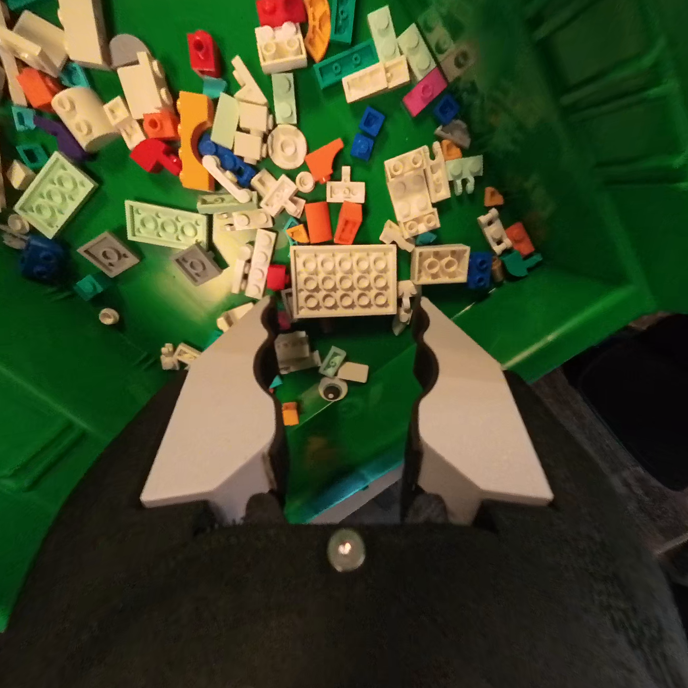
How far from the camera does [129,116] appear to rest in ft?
0.389

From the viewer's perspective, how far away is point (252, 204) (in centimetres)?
13.0

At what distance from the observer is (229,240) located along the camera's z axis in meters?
0.145

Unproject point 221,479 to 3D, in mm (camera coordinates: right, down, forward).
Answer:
(-24, 27, 65)

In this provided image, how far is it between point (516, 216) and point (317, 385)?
13.0 cm

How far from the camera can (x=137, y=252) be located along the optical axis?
145mm

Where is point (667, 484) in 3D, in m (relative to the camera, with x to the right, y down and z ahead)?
(0.371, 0.160, 0.366)

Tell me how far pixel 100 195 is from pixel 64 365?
0.072m

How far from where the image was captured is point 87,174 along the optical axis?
130mm

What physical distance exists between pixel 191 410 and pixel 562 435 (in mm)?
88

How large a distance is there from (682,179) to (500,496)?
0.286ft

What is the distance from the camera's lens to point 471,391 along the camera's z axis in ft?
0.280

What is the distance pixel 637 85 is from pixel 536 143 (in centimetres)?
3.6

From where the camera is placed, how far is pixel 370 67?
0.113 m

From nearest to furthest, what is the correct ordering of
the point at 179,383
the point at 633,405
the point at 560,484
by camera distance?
the point at 560,484
the point at 179,383
the point at 633,405

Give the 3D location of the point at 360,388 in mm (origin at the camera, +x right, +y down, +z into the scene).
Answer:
(9, 24, 178)

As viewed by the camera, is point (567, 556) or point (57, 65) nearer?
point (567, 556)

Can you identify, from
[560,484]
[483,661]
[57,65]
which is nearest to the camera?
[483,661]

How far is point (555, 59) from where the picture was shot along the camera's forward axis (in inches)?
3.11

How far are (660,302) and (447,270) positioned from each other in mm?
74

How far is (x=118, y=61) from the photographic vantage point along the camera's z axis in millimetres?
113

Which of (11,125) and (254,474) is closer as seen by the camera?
(254,474)

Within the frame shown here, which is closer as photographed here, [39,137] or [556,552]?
[556,552]
